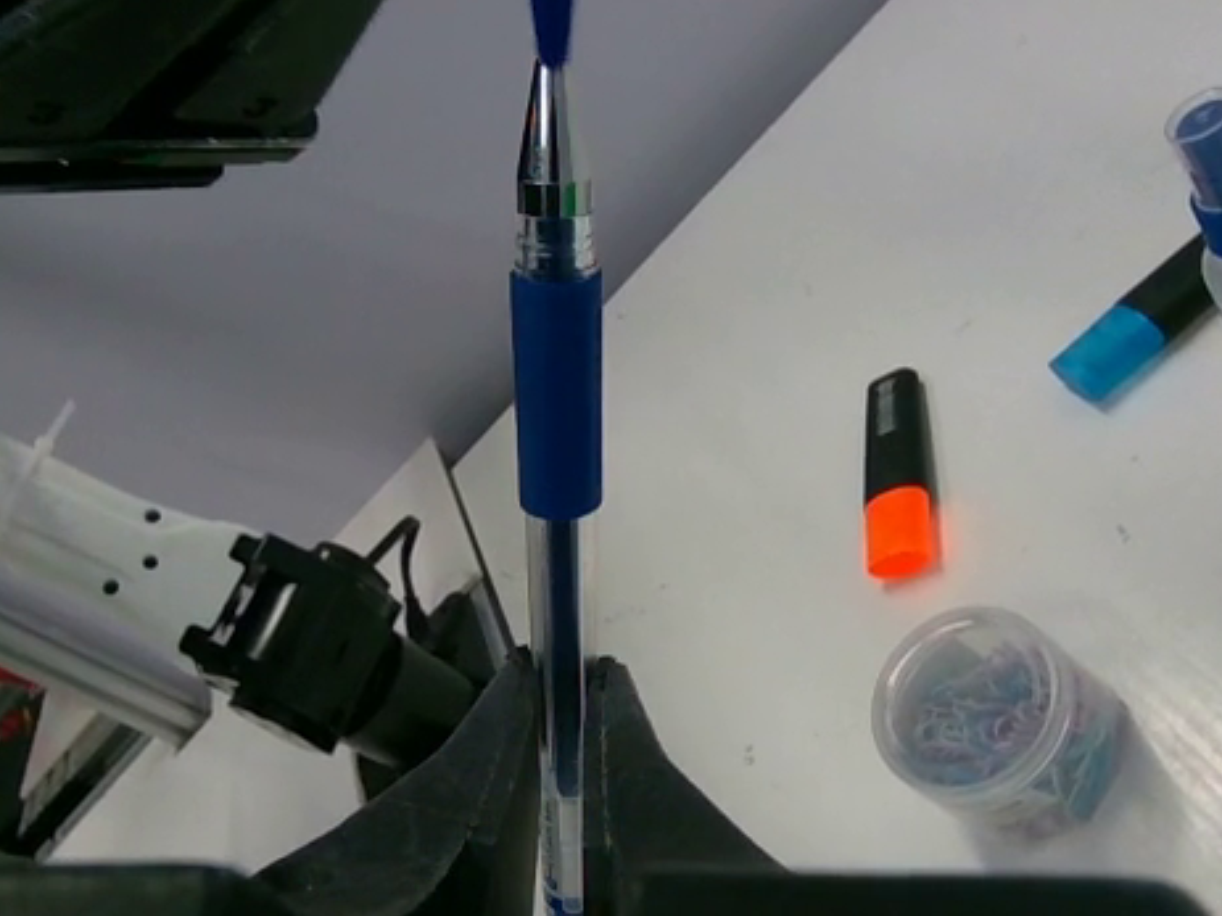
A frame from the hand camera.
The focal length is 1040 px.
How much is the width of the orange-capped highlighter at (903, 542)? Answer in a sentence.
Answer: Measured across, the orange-capped highlighter at (903, 542) comes to 2.7 centimeters.
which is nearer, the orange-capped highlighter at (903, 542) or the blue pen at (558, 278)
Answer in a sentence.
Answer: Out of the orange-capped highlighter at (903, 542) and the blue pen at (558, 278), closest to the camera is the blue pen.
